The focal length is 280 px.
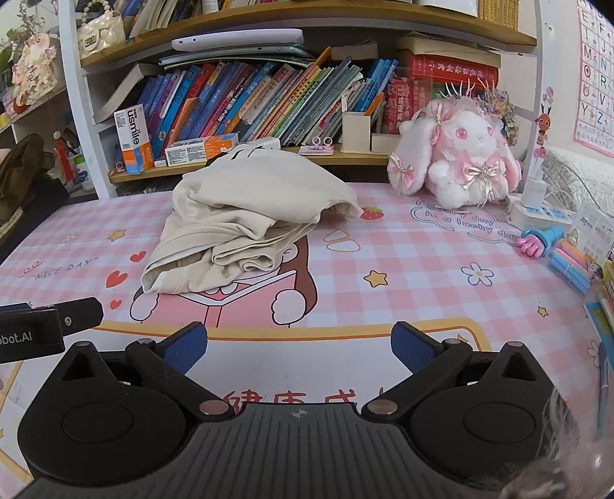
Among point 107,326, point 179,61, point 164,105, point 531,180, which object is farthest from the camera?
point 164,105

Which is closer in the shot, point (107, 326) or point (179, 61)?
point (107, 326)

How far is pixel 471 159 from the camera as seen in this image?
355mm

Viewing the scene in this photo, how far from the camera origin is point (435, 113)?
1.231 feet

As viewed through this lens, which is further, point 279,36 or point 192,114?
point 192,114

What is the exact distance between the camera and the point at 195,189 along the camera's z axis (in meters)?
0.317

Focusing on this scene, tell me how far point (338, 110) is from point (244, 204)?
325 mm

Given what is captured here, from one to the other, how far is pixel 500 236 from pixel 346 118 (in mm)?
321

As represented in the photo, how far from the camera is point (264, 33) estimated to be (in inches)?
13.03

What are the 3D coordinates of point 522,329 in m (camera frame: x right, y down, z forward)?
(0.224, 0.074, 0.212)

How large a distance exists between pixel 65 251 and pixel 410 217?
56.1cm

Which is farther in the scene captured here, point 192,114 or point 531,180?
point 192,114

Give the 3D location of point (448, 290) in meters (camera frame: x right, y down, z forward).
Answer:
(0.157, 0.036, 0.268)

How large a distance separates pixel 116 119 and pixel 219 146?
0.233 m

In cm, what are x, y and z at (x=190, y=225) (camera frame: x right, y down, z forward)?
(-11.8, -3.4, 30.0)

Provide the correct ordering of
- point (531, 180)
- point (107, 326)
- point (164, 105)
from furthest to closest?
1. point (164, 105)
2. point (531, 180)
3. point (107, 326)

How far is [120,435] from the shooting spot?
0.131 ft

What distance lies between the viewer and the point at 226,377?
20.9 cm

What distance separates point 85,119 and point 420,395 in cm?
67.5

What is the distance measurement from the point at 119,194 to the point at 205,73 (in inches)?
13.27

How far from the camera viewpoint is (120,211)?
47.3 centimetres

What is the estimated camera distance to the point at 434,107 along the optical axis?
1.236ft

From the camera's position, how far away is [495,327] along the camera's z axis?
0.726ft
